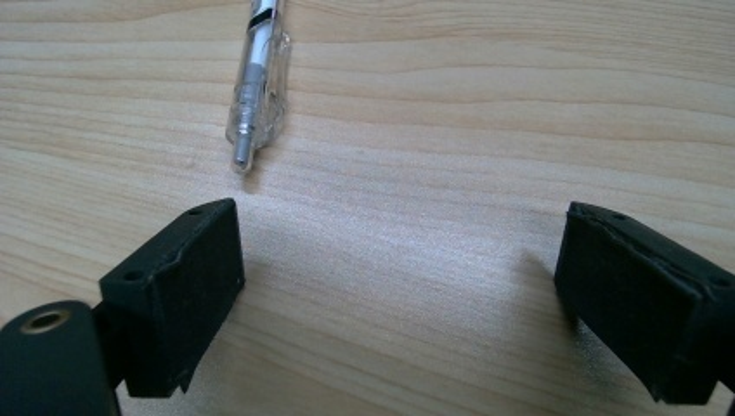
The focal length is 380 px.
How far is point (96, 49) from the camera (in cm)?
13.9
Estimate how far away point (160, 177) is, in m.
0.114
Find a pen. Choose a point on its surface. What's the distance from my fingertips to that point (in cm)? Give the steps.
Where the fingertips would meet: pixel (396, 229), depth ≈ 11.2 cm
Pen: pixel (259, 97), depth ≈ 11.6 cm
Ahead = object depth − fingertip depth = 11.6 − 11.2 = 0.4 cm
Right of the fingertips ≈ -4.2 cm
Down from the fingertips ≈ -4.0 cm
Total distance = √(ahead² + right² + down²) = √(0.4² + (-4.2)² + (-4.0)²) = 5.8 cm
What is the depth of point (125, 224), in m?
0.107
